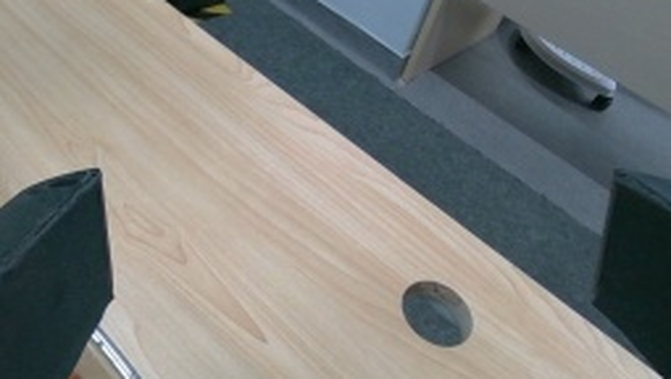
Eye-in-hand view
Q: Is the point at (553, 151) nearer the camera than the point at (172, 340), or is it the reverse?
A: the point at (172, 340)
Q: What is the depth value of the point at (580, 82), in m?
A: 1.80 m
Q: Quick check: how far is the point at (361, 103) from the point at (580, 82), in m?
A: 0.74 m
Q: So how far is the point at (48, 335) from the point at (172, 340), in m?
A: 0.26 m
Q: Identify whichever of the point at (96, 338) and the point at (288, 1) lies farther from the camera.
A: the point at (288, 1)
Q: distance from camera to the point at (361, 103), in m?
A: 1.54 m
